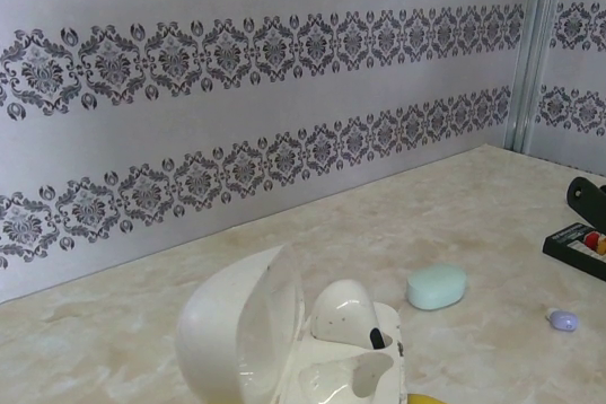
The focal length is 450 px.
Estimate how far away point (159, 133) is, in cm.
47.4
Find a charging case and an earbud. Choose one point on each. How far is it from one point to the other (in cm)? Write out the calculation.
Charging case: at (251, 356), depth ≈ 6.7 cm
Earbud: at (343, 310), depth ≈ 8.7 cm
Difference across the image ≈ 1.5 cm
Depth difference = 8.7 - 6.7 = 2.0 cm
Distance = sqrt(difference across the image^2 + depth difference^2) = sqrt(1.5^2 + 2.0^2) = 2.5 cm
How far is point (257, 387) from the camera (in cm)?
6.7
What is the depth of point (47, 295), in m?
0.449
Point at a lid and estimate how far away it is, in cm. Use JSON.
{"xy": [240, 322], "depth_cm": 6.6}
